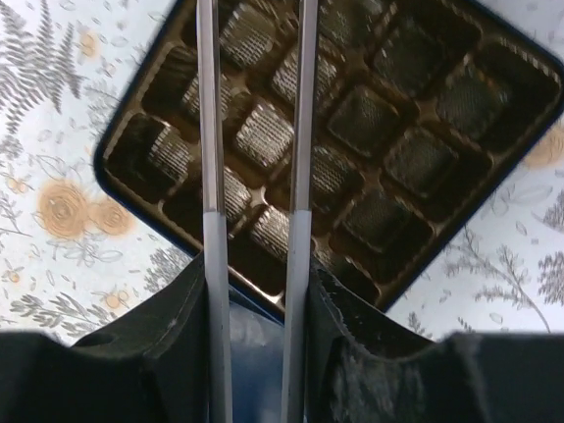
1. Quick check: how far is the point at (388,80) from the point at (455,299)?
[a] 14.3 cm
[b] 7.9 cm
[a]
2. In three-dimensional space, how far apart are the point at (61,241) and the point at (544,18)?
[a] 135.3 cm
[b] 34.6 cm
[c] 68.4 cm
[b]
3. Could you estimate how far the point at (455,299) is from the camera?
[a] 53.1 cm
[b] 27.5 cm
[b]
